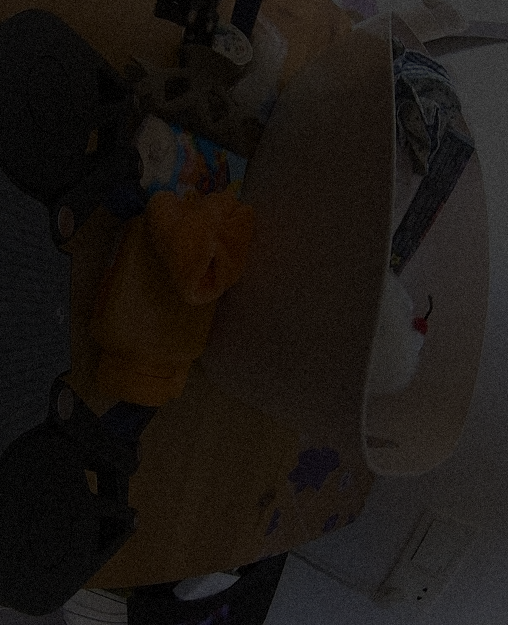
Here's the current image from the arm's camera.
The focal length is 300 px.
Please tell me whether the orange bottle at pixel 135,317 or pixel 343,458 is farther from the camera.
pixel 343,458
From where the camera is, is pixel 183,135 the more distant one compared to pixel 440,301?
No.
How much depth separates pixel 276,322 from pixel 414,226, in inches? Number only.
4.0
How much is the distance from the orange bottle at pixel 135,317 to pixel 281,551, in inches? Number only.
11.4
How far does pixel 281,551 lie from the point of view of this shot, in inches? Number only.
9.6
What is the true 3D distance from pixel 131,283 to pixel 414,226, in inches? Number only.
8.2
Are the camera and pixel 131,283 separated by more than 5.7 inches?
No.
